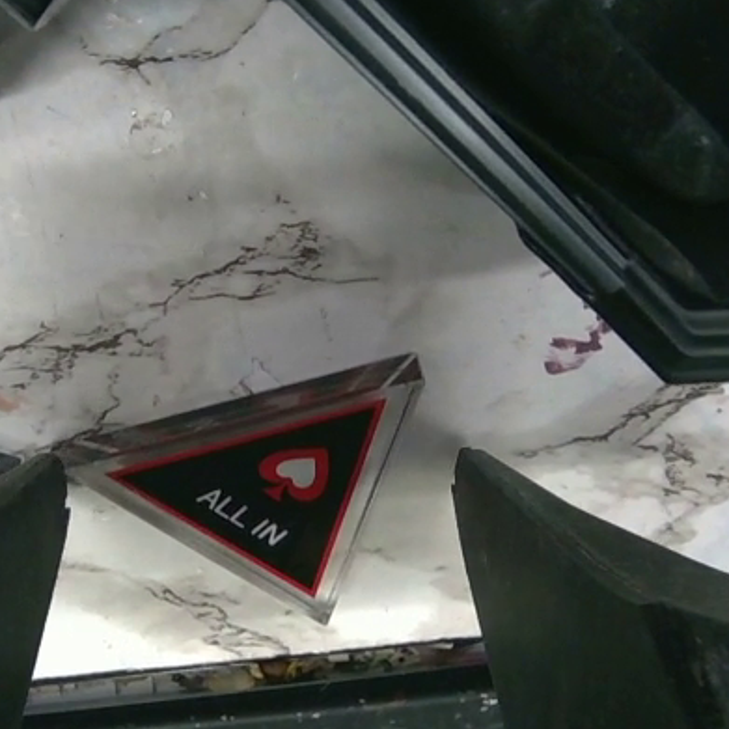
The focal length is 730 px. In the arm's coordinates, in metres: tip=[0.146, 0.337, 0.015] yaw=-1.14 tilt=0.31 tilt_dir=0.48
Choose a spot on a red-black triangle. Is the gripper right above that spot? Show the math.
Red-black triangle: at (269, 493)
Spot straight below the gripper: (260, 472)
Gap right in the picture ≈ 0.001 m
Gap up in the picture ≈ -0.004 m
Picture right, in the arm's axes = (cos(yaw), sin(yaw)) = (cos(-1.14), sin(-1.14)) = (0.418, -0.909)
Picture up, in the arm's axes = (-sin(yaw), cos(yaw)) = (0.909, 0.418)
Move = gap right × picture right + gap up × picture up = 0.001 × (0.418, -0.909) + (-0.004) × (0.909, 0.418) = (-0.003, -0.003) m
New position = tip + move = (0.146, 0.337) + (-0.003, -0.003) = (0.143, 0.334) m
Length of the move = √((-0.003)² + (-0.003)²) = 0.004 m
Lined up (within 0.02 m)? 0.004 < 0.02, so yes
